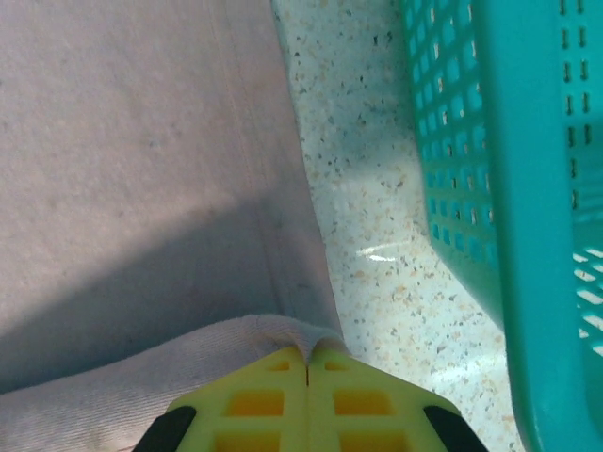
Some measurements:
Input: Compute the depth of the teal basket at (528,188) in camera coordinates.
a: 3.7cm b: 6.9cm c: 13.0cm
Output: b
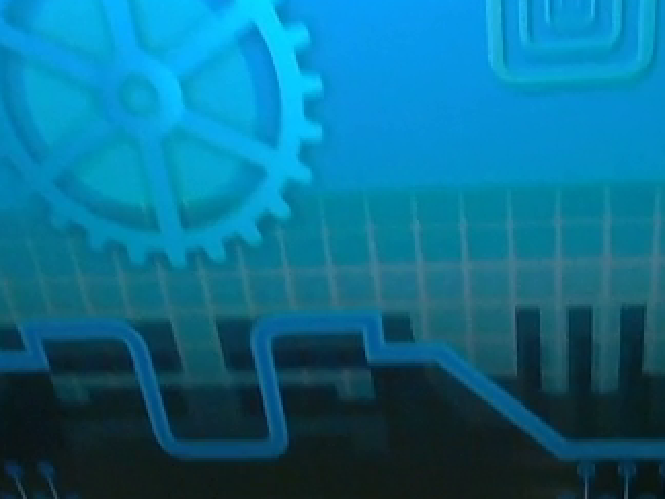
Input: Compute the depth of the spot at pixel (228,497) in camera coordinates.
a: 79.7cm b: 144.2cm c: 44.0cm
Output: a
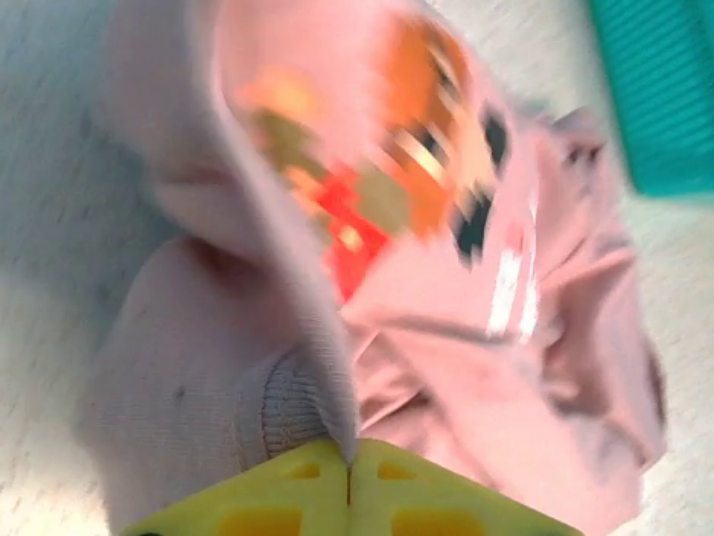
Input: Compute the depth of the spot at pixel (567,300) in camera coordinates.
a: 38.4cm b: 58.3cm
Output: a
